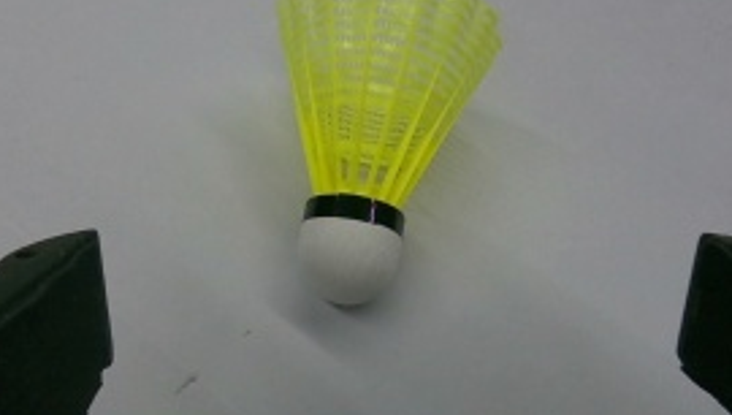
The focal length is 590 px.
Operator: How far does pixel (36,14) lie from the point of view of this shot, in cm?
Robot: 20.6 centimetres.
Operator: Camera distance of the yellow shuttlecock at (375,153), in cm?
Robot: 14.6 centimetres.
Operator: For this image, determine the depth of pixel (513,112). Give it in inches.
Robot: 8.0 inches.
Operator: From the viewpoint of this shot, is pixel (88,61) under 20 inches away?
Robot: Yep.
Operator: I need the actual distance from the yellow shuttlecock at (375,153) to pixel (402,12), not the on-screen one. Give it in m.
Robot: 0.035 metres.
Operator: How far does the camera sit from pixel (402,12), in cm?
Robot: 14.4 centimetres.
